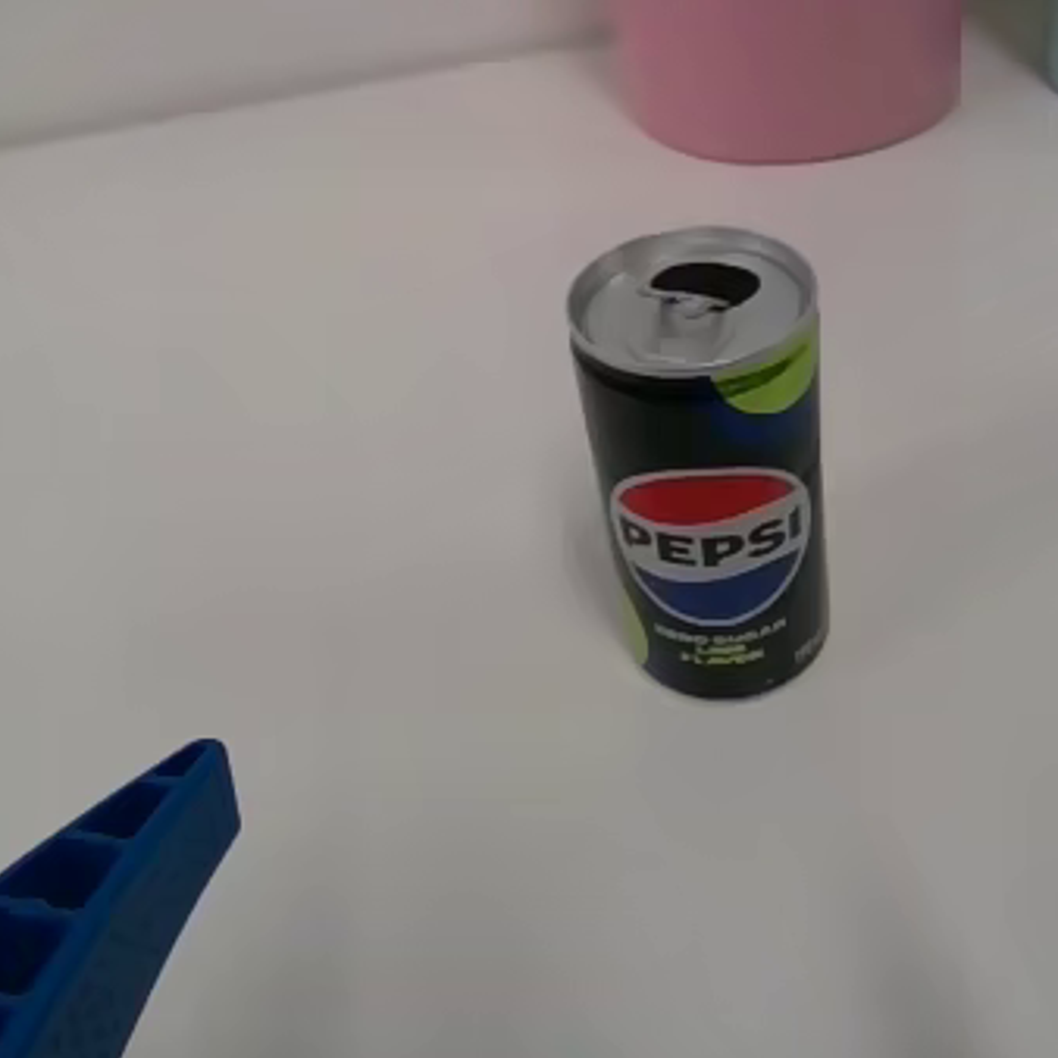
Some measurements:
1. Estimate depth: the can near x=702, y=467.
250 millimeters.
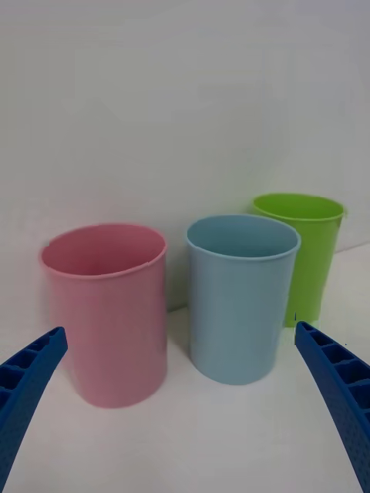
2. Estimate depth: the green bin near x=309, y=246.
506 millimeters.
